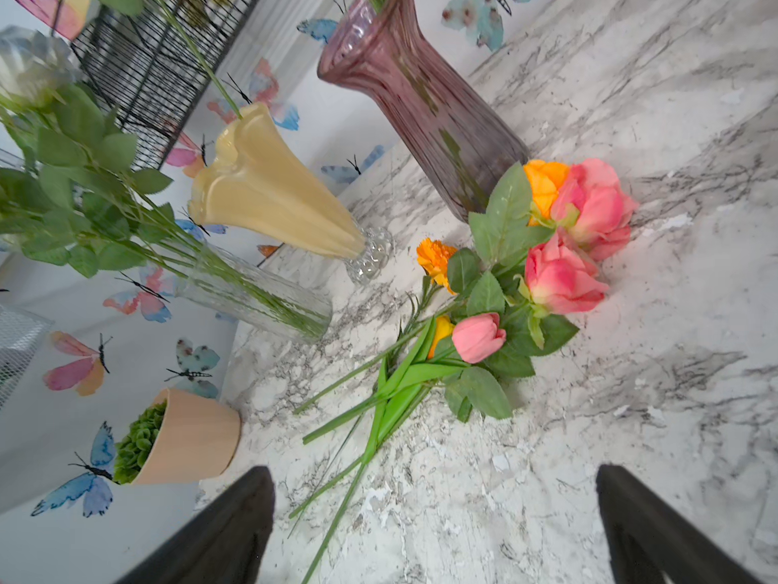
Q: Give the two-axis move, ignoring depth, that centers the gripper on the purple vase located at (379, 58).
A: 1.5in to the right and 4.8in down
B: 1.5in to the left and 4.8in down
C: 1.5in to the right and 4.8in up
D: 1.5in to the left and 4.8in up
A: D
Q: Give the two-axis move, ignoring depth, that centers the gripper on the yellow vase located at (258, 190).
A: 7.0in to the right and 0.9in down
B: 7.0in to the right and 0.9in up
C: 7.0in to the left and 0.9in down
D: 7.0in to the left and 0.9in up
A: D
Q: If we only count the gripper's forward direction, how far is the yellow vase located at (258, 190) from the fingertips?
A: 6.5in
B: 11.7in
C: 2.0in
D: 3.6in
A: B
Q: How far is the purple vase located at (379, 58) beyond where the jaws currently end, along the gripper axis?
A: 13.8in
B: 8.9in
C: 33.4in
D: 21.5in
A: B
